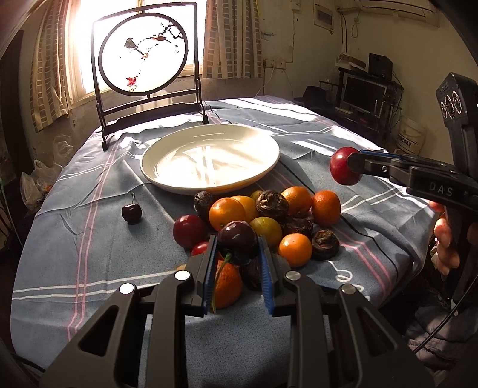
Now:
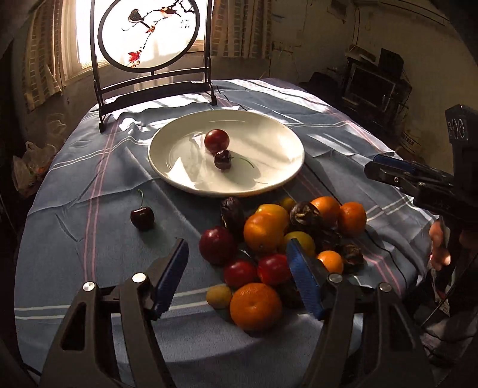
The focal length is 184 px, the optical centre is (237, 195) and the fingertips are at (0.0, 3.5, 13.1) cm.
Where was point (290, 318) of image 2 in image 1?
[251, 299]
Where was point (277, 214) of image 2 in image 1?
[243, 202]
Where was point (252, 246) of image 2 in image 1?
[215, 226]
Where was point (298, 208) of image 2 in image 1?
[263, 195]
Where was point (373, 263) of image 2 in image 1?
[353, 248]
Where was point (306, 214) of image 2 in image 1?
[269, 199]
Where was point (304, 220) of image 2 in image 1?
[268, 205]
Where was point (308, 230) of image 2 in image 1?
[274, 216]
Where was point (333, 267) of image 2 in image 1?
[297, 250]
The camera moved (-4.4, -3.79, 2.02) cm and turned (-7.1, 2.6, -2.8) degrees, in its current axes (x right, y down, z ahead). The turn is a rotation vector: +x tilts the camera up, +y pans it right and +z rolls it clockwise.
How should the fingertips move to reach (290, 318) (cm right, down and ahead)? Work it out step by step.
In image 1: (251, 299)
Lens distortion: too large to triangulate
Estimated depth: about 13.1 cm
Right of the camera: about 4.7 cm
Down from the camera: about 10.8 cm
Offset = (right, down, depth) - fingertips = (4.7, 10.8, 13.1) - (0.0, 3.5, 13.1) = (4.7, 7.3, 0.0) cm
Is that point where the fingertips would close? no
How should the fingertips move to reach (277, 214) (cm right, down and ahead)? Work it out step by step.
In image 1: (243, 202)
Lens distortion: small
With the camera's turn undone = (243, 202) rotated by (7.1, -2.6, 2.8) degrees = (235, 179)
Disparity in x = 235 - 277 = -42 px
Pixels from centre = 235 - 237 = -2 px
Depth = (focal length * move right - pixels from centre * move ahead) / disparity = (184 * (-4.4) - (-2) * 2.02) / (-42) = (-809.6 - (-4.04)) / (-42) = -805.56 / (-42) = 19.2 cm
Right of the camera = (x - centre x) * depth / focal length = (277 - 237) * 19.2 / 184 = 4.2 cm
Down from the camera = (y - centre y) * depth / focal length = (214 - 195) * 19.2 / 184 = 2.0 cm
Offset = (right, down, depth) - fingertips = (4.2, 2.0, 19.2) - (0.0, 3.5, 13.1) = (4.2, -1.5, 6.1) cm
Is that point where the fingertips would close? no
